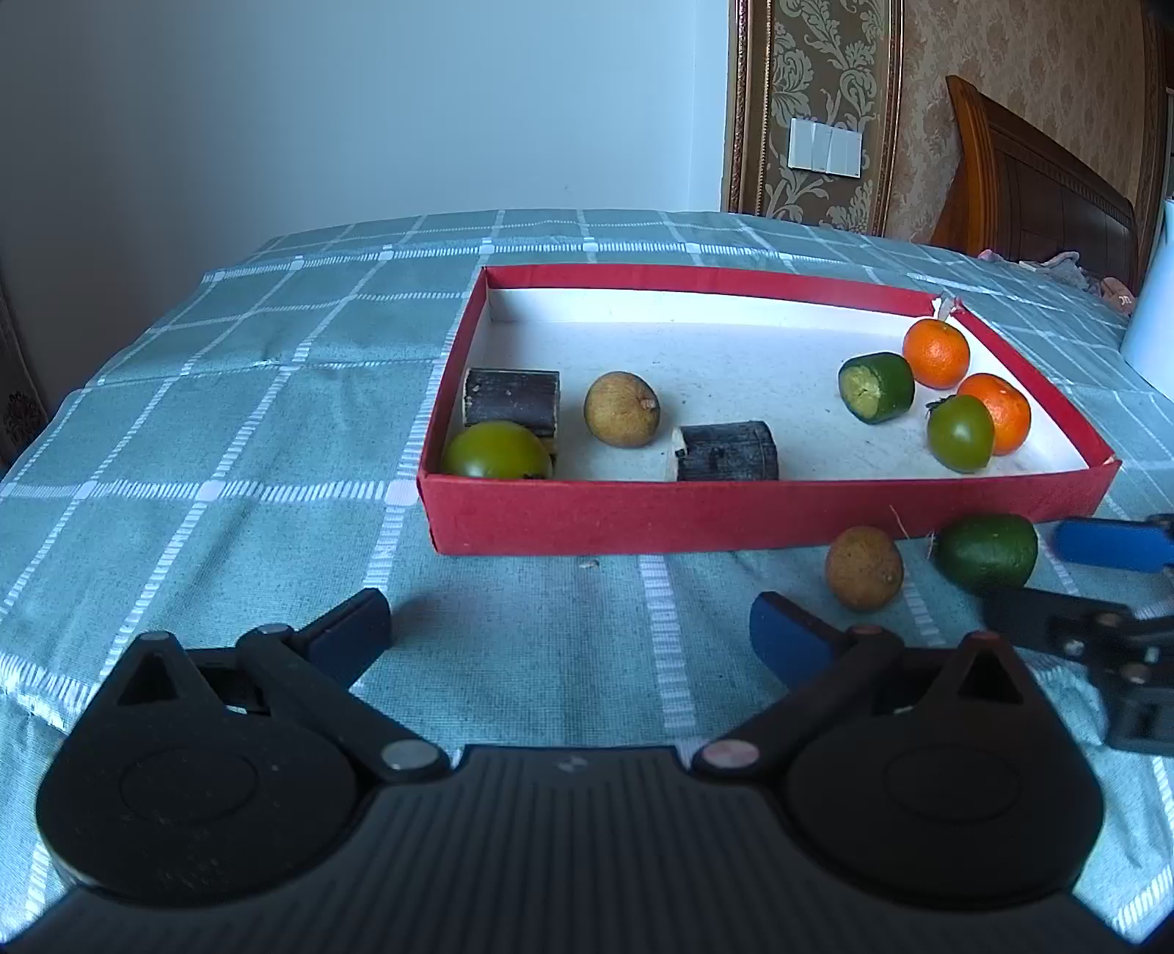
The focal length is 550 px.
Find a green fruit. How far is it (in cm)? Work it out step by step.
Location: (497, 461)
Edge pixels: (445, 450), (547, 450)
Size in pixels = 547 - 445 = 102 px
Real size ≈ 3.2 cm
Distance from the camera = focal length * real size / size in pixels = 550 * 3.2 / 102 = 17.3 cm
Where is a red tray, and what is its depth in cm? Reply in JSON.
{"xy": [734, 522], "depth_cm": 16.3}
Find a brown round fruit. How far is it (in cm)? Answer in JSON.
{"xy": [864, 567], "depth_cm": 14.5}
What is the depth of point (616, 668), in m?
0.144
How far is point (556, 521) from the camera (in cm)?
16.1
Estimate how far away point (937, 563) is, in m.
0.161
